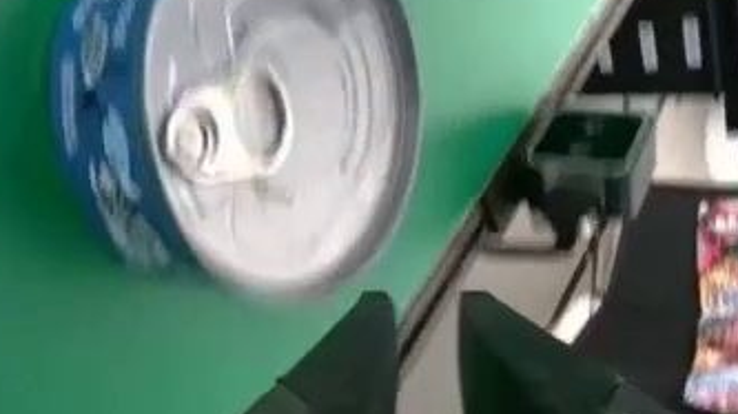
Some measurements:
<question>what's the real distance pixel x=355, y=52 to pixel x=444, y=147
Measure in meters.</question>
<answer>About 0.106 m.</answer>
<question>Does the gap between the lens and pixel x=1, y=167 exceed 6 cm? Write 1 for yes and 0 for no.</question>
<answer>1</answer>
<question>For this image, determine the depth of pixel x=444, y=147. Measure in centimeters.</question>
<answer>I'd estimate 25.9 cm.</answer>
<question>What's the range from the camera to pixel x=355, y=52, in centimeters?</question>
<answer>I'd say 15.7 cm.</answer>
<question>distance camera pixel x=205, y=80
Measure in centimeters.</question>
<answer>I'd estimate 12.6 cm.</answer>
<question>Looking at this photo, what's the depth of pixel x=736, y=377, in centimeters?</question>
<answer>About 230.0 cm from the camera.</answer>
